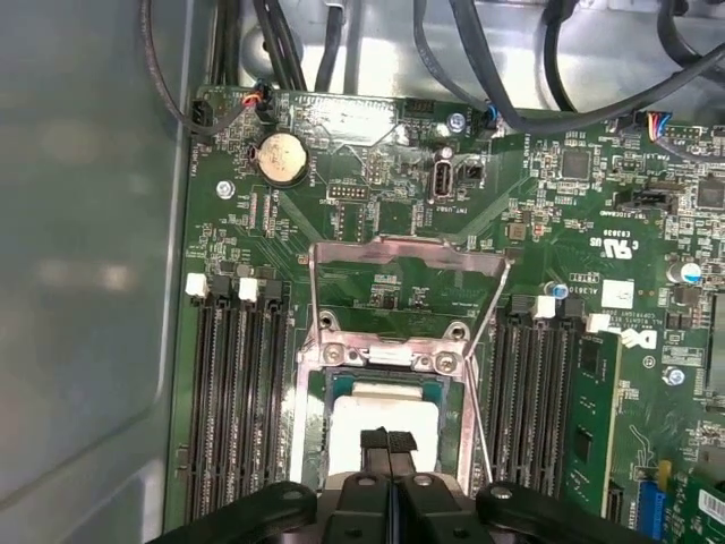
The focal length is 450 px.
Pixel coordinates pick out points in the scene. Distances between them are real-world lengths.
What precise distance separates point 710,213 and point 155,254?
232mm

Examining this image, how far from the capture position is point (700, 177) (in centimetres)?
19.0

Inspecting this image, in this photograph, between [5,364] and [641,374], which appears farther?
[641,374]

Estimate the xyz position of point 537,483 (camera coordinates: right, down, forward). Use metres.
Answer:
(0.075, 0.088, 0.190)

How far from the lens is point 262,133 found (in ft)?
0.629

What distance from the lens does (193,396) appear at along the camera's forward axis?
0.190 meters

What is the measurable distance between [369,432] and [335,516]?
0.189ft

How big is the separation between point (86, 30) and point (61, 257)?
0.063m

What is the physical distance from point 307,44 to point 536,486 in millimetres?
222

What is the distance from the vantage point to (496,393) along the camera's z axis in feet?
0.624

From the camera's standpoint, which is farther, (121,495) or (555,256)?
(555,256)

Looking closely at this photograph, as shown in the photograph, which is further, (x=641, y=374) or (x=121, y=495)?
(x=641, y=374)

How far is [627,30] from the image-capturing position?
0.204m

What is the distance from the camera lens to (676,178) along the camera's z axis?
19.0 cm

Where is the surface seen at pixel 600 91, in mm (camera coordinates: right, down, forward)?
(109, -85, 203)

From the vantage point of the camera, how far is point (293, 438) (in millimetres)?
191

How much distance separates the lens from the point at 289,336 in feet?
0.629

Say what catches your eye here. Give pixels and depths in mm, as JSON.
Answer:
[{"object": "coin battery", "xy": [281, 156], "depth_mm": 185}, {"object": "socket", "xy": [391, 340], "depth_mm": 189}, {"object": "cpu", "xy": [386, 402], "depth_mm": 184}]
